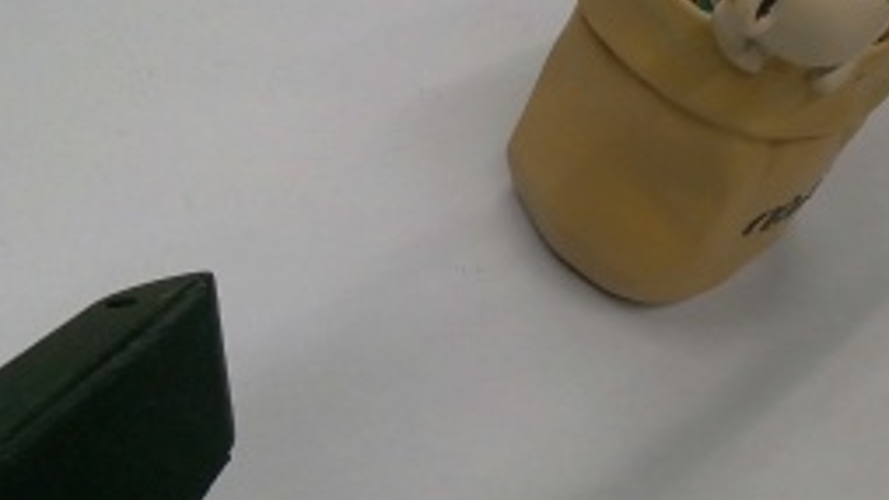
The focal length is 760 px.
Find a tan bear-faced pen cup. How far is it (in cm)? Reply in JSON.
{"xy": [677, 145], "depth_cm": 15.4}
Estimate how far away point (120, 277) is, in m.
0.17
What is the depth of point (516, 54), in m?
0.24
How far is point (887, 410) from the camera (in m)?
0.19
